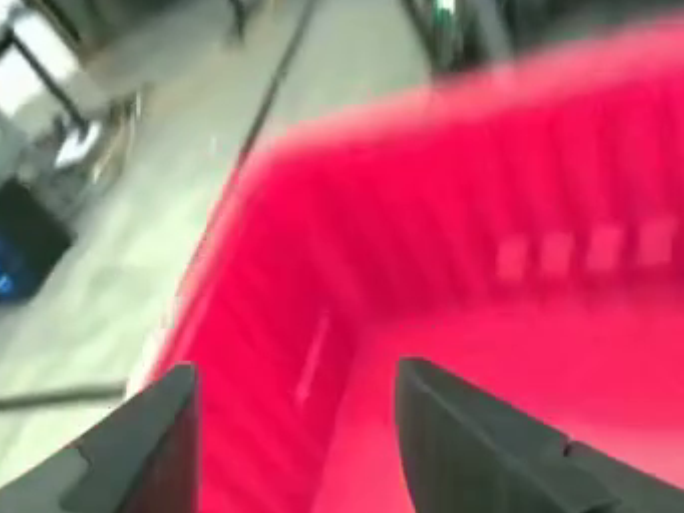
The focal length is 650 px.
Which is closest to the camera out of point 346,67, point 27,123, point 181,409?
point 181,409

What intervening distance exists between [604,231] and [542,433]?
442 mm

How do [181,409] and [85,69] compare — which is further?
[85,69]

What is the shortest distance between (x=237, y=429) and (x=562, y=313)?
0.903ft

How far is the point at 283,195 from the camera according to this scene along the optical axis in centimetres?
51.2

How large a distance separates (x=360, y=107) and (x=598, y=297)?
2339 millimetres

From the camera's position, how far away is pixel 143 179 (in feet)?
11.042

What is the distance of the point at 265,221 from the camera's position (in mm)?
499

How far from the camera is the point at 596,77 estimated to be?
1.356 ft

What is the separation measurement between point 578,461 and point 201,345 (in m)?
0.360

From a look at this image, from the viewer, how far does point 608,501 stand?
6.4cm

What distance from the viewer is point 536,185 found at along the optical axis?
1.558 ft

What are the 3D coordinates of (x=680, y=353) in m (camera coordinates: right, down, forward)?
(0.229, 0.068, 0.481)

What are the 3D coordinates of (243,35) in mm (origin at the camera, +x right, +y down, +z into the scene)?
(-652, -1444, 4233)

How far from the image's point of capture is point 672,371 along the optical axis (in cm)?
47.5

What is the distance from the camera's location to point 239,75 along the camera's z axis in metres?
3.748

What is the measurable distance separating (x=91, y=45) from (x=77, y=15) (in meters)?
0.253

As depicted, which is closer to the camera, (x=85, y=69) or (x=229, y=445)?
(x=229, y=445)

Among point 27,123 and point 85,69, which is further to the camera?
point 85,69

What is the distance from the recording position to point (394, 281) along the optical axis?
570 mm

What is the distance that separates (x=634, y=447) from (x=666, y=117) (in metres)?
0.209

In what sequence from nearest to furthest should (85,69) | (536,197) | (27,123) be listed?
1. (536,197)
2. (27,123)
3. (85,69)

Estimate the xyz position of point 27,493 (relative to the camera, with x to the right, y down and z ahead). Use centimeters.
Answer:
(-3.1, 2.3, 5.8)
